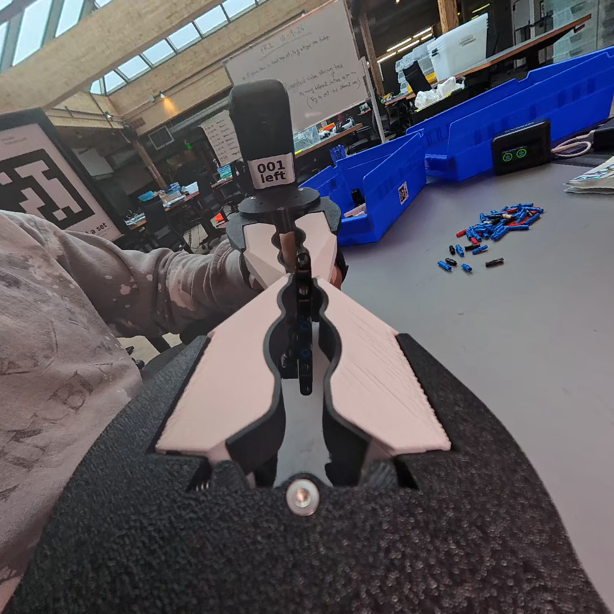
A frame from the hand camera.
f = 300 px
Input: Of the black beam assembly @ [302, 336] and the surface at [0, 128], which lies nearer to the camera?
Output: the black beam assembly @ [302, 336]
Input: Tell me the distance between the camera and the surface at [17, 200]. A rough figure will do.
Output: around 60 centimetres
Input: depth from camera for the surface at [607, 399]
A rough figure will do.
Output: around 16 centimetres
